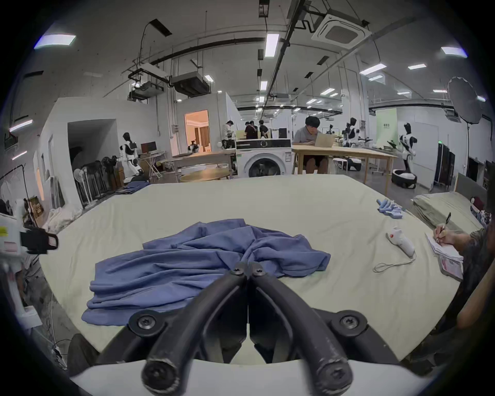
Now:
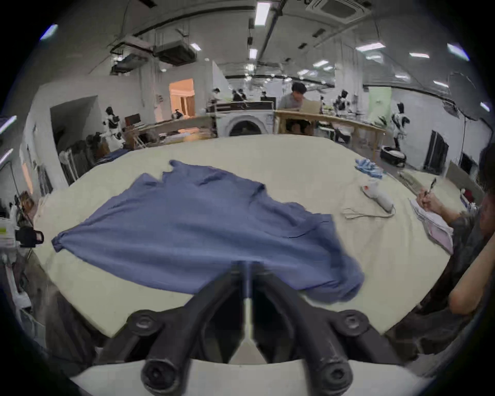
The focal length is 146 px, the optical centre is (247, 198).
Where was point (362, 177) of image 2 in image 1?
[387, 223]
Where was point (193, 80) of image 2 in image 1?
[208, 111]
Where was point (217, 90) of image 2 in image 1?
[231, 123]
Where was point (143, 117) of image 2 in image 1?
[159, 145]
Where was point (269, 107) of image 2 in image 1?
[287, 145]
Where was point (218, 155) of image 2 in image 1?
[248, 203]
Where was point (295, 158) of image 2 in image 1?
[324, 206]
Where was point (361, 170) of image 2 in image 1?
[384, 212]
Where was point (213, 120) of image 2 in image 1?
[233, 157]
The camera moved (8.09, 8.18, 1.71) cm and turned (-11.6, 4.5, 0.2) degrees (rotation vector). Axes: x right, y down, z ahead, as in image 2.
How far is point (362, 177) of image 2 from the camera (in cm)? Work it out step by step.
Match in image 1: (387, 223)
Lens distortion: too large to triangulate
Depth ≈ 43.6 cm
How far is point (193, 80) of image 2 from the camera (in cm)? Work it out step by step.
Match in image 1: (208, 111)
Lens distortion: too large to triangulate
Depth ≈ 445.7 cm
